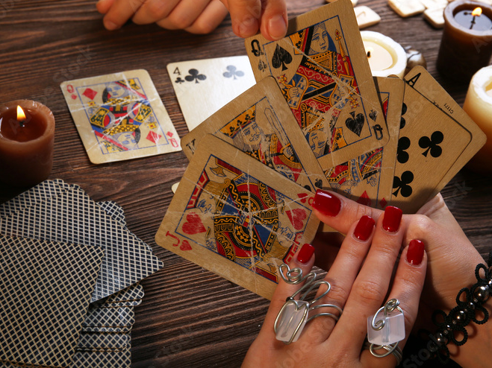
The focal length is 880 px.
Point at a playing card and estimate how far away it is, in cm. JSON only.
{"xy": [325, 82], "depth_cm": 53.5}
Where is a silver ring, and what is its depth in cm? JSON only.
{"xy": [301, 305], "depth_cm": 48.4}
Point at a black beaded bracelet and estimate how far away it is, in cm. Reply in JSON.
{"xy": [466, 308], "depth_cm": 50.2}
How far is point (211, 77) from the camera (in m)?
0.66
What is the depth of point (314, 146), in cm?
53.8
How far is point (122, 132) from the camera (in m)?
0.62
